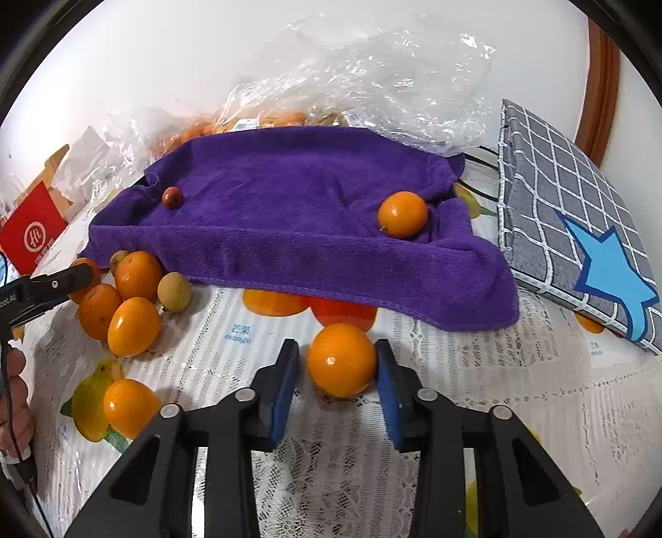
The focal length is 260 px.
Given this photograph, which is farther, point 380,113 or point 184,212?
point 380,113

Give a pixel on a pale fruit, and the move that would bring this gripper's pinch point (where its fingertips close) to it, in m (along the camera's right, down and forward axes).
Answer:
(174, 292), offset (-0.101, -0.030, 0.007)

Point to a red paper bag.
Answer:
(31,235)

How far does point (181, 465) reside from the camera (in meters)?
0.045

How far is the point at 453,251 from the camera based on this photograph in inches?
4.66

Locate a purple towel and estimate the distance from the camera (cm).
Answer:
[297, 206], 20.3 cm

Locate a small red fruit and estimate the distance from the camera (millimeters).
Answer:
[171,196], 206 millimeters

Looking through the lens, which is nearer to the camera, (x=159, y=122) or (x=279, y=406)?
(x=279, y=406)

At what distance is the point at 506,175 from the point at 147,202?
1.273 ft

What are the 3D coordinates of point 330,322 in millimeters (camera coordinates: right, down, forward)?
(-3, 22, 140)

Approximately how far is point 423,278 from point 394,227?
0.176 feet

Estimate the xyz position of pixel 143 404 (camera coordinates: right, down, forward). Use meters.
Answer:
(-0.090, 0.058, 0.084)

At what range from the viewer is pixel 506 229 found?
16.5 cm

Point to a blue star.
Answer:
[579, 231]

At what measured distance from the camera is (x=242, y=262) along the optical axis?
144 mm

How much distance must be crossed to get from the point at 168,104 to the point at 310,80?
1.177 feet

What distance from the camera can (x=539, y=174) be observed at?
194 millimetres

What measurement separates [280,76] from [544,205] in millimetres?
418

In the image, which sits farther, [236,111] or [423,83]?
[236,111]

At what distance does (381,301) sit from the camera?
0.141 metres

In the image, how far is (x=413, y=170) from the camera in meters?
0.231

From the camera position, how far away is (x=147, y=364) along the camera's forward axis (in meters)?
0.120
